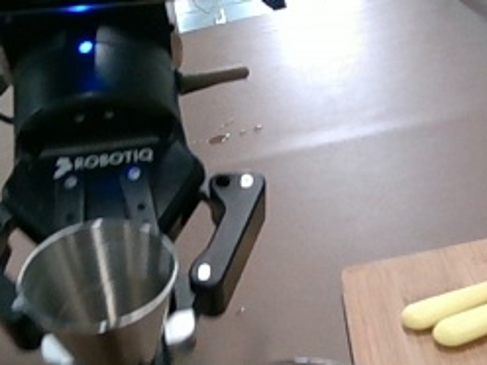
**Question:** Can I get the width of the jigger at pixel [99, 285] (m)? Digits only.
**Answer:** 0.045

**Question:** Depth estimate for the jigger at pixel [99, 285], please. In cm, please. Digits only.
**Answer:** 24.8

